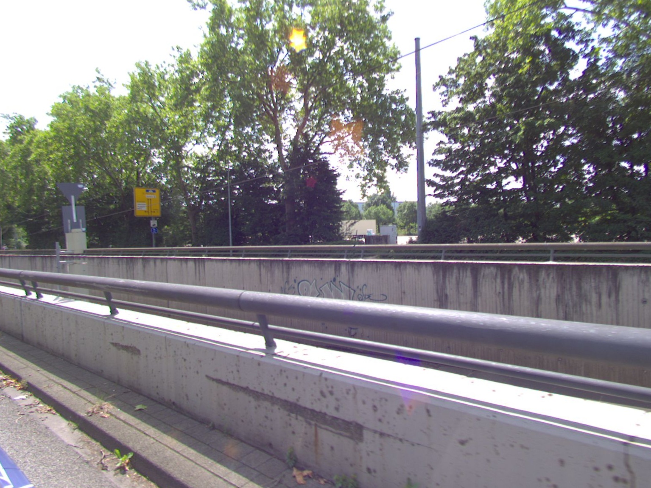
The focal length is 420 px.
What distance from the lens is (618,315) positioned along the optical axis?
7.95m

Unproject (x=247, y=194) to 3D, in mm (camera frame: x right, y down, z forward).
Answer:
(-5761, -3518, 30942)

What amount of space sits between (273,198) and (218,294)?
1685 centimetres

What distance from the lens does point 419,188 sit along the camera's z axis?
75.1ft

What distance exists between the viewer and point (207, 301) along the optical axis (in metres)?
16.8

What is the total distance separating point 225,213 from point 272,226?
19.1ft

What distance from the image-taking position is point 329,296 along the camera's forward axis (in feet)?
41.3

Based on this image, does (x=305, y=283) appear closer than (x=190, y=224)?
Yes

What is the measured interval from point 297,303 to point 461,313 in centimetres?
541

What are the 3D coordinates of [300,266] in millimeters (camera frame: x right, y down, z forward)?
(-781, 705, 13301)

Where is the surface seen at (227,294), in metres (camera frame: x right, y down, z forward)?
(-3.67, 1.82, 15.84)

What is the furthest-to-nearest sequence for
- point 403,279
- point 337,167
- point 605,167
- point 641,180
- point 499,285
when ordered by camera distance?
point 337,167
point 605,167
point 641,180
point 403,279
point 499,285

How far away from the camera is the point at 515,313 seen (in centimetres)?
920

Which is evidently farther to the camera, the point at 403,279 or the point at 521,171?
the point at 521,171

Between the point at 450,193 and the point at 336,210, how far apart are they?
30.7 ft

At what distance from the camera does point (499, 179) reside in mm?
20270

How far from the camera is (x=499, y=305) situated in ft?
30.7

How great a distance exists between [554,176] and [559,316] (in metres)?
13.1

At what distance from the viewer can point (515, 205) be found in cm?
1910

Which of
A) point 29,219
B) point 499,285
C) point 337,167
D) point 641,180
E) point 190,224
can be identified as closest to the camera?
point 499,285

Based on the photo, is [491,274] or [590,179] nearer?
[491,274]

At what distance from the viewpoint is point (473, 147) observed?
60.8ft

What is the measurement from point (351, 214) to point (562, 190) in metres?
12.7
